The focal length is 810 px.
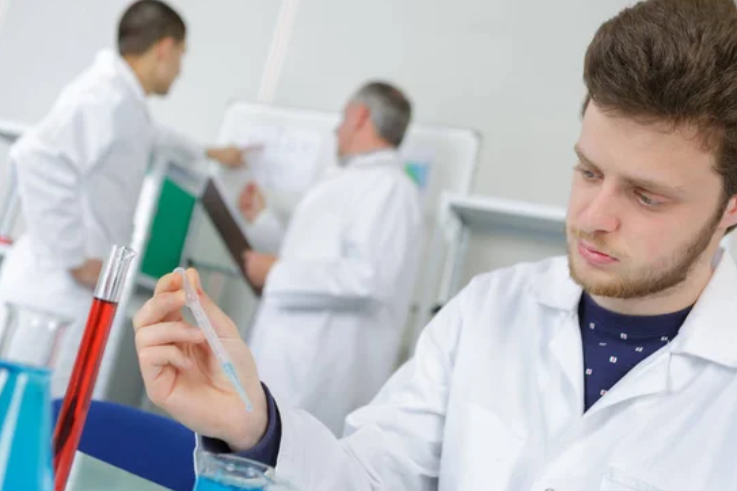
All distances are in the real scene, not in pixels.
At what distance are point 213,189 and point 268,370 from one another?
0.61 meters

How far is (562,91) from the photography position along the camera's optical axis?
9.17 ft

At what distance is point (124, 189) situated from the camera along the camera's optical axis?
89.5 inches

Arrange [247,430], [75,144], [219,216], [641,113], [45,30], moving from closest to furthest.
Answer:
[247,430] < [641,113] < [75,144] < [219,216] < [45,30]

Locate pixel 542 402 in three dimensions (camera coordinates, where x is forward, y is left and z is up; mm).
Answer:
(1028, -221, -199)

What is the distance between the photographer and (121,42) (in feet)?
7.90

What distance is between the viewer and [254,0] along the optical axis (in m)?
3.30

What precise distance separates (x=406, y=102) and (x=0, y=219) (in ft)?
5.43

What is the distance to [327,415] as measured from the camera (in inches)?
88.2

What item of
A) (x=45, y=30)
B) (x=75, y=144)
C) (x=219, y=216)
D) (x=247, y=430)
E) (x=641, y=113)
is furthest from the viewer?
(x=45, y=30)

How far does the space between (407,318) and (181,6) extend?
1.68 m

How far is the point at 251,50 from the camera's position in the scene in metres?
3.25

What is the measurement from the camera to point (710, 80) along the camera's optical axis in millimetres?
894

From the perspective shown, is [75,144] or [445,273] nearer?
[75,144]

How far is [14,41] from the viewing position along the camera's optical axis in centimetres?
364

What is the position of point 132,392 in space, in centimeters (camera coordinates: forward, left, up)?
(275, 80, -50)

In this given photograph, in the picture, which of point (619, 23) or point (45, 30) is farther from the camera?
point (45, 30)

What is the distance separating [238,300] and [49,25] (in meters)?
1.64

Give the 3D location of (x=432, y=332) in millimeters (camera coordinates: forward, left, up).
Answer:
(1137, -90, -123)

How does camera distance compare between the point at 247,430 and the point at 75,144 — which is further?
the point at 75,144

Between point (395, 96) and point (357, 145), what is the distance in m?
0.19

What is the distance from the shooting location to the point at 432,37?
3.00m

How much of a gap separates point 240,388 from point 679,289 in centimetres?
64
